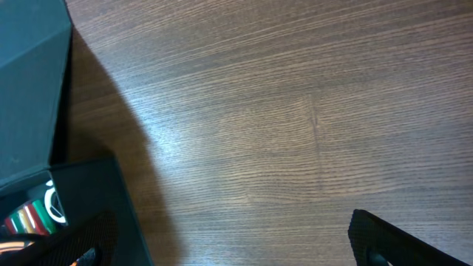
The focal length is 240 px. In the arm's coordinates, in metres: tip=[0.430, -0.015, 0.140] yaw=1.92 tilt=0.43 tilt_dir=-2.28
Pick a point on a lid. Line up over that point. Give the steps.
Lid: at (35, 22)
Where the gripper would land: (268, 158)
Error right in the image: about -0.294 m
Error up in the image: about 0.161 m
Image right, in the arm's axes = (cos(yaw), sin(yaw)) = (cos(1.92), sin(1.92)) = (-0.342, 0.940)
Image up, in the arm's axes = (-sin(yaw), cos(yaw)) = (-0.940, -0.342)
Move = error right * image right + error up * image up = -0.294 * (-0.342, 0.940) + 0.161 * (-0.940, -0.342) = (-0.051, -0.331) m
Target = tip + move = (0.430, -0.015) + (-0.051, -0.331) = (0.379, -0.346) m
Length of the move = sqrt((-0.051)^2 + (-0.331)^2) = 0.335 m
Lined up before the move (within 0.02 m)? 0.335 >= 0.02, so no
